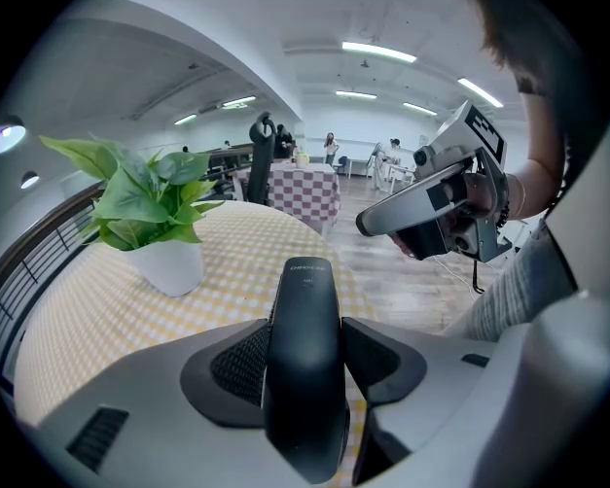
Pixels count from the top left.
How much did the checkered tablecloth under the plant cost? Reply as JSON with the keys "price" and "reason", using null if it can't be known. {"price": null, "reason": "The photo doesn't show what the tablecloth cost."}
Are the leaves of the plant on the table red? No, they're green.
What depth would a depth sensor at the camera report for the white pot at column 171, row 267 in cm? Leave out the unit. 13.9
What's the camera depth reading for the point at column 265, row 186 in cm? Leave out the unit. 83.1
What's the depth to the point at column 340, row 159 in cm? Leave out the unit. 525.7
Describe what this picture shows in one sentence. A gripper holds a dark, elongated object over a round table with a yellow checkered cloth and a potted plant, while a person beside it holds another gripper-like device and others stand in the background of a bright room.
